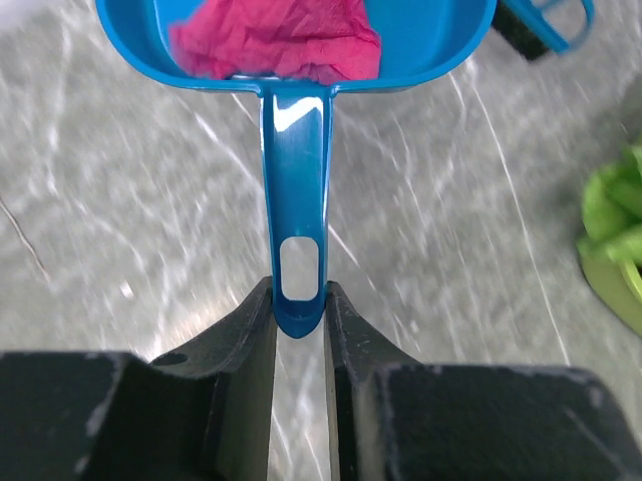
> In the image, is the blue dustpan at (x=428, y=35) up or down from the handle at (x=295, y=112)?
Up.
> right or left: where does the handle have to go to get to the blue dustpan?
Right.
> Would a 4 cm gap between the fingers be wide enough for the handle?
Yes.
